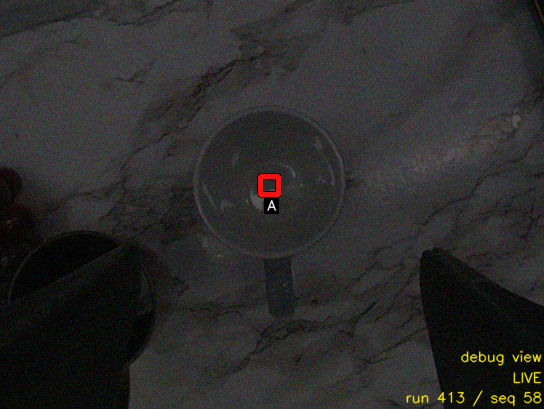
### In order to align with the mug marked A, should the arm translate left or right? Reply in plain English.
I'm going with left.

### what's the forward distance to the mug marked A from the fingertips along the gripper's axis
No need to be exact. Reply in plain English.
I'd say 0.13m.

